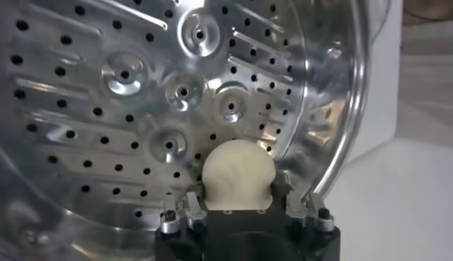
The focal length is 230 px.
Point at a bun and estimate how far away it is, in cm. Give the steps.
Pixel: (236, 175)
Endpoints: (202, 175), (275, 175)
Apparent size = 275 − 202 = 73 px
Physical size ≈ 7.3 cm
Depth = focal length × physical size / apparent size = 230 × 7.3 / 73 = 23.0 cm
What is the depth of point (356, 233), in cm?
41.4
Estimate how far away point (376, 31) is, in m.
0.495
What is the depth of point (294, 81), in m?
0.254
